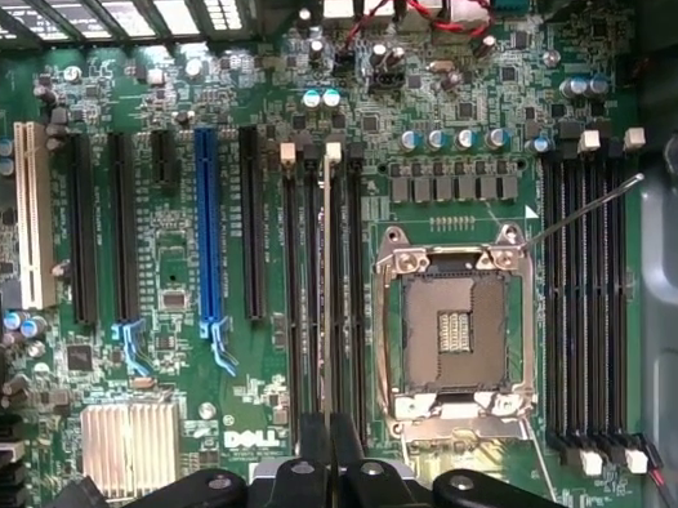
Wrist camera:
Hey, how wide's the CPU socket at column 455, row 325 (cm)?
7.8

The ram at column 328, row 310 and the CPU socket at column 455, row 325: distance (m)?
0.062

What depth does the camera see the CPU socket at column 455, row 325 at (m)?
0.245

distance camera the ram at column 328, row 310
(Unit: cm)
24.4

